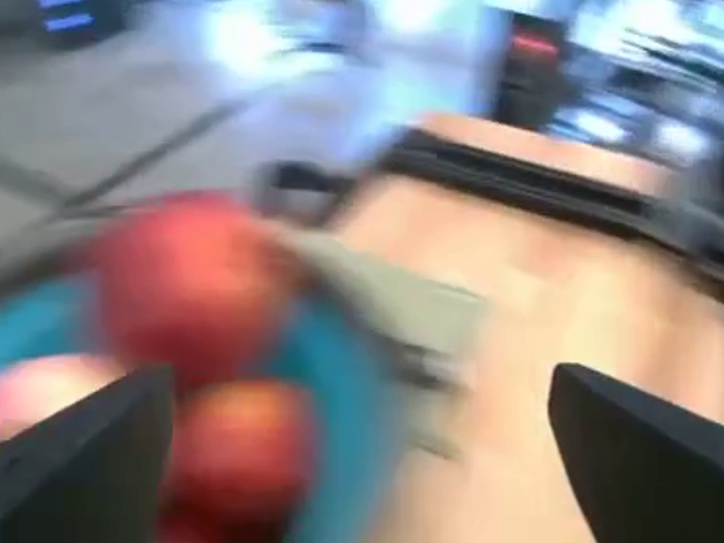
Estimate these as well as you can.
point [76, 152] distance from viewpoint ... 93.9 inches
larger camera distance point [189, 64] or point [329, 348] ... Point [189, 64]
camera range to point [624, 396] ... 3.7 inches
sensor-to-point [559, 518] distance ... 16.9 inches
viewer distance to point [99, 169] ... 90.0 inches
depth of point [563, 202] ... 28.0 inches
